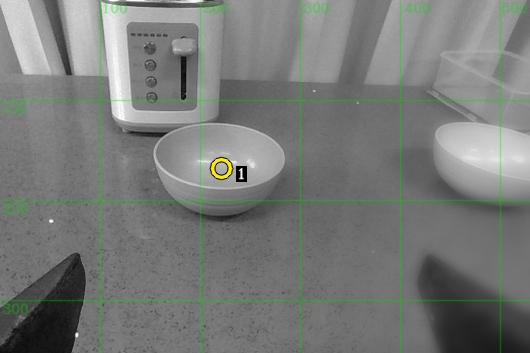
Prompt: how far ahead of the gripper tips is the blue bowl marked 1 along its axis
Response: That'd be 34.6 centimetres.

